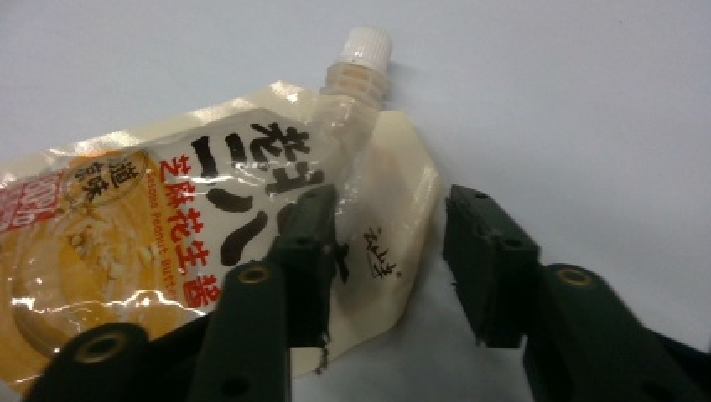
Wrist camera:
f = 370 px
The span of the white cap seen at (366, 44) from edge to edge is 1.7 cm.
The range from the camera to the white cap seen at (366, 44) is 12.6 cm.
